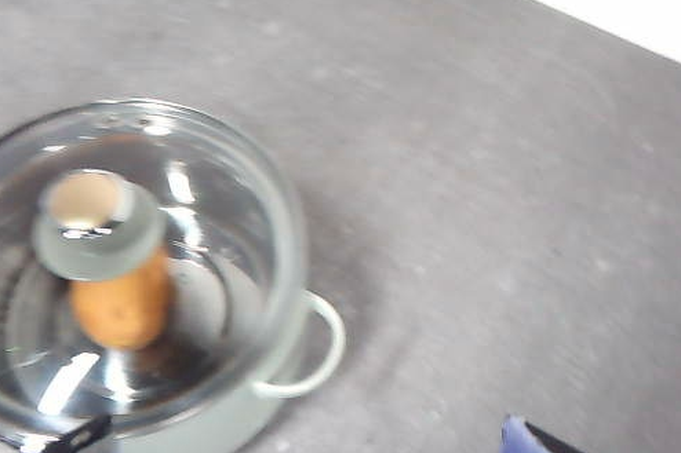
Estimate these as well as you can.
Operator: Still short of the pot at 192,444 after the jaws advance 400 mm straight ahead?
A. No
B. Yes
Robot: A
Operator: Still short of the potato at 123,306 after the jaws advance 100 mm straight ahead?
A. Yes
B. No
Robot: A
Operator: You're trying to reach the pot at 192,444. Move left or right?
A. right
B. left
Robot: B
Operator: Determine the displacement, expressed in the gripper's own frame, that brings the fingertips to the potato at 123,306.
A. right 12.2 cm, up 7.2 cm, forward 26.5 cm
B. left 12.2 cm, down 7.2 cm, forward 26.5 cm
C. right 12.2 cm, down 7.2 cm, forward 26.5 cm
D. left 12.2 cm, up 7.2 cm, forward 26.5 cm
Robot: B
